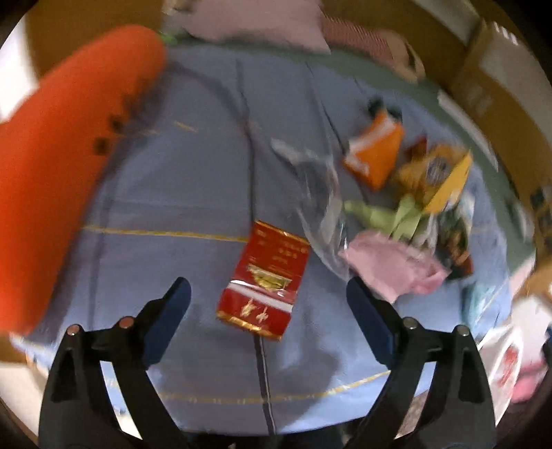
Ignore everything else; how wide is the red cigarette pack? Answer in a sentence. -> I'd put it at 2.2 inches.
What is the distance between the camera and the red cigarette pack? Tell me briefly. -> Depth: 6.7 inches.
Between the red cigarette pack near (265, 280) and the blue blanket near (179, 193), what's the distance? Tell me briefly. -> Close to 5.1 inches.
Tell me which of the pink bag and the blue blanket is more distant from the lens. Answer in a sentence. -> The blue blanket lies farther out.
